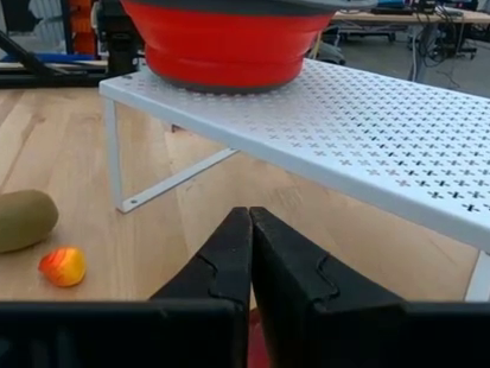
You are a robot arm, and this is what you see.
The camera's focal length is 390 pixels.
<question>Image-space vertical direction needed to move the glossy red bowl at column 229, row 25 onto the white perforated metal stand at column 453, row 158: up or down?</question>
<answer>Down</answer>
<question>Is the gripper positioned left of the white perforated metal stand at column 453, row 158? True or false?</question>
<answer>True</answer>
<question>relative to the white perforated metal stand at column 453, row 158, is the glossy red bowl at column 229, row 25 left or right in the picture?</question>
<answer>Left</answer>
